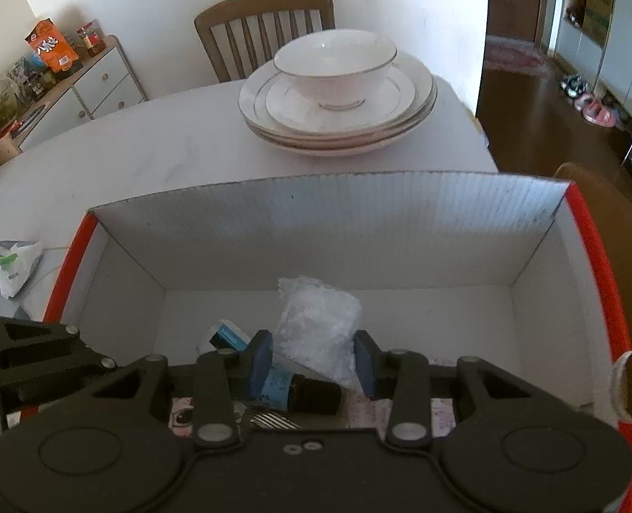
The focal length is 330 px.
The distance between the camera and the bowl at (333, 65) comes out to 268 mm.
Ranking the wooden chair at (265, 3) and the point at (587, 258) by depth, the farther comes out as the wooden chair at (265, 3).
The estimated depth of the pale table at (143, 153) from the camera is 380 mm.
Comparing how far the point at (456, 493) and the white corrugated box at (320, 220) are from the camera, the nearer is the point at (456, 493).
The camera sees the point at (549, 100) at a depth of 1475 mm.
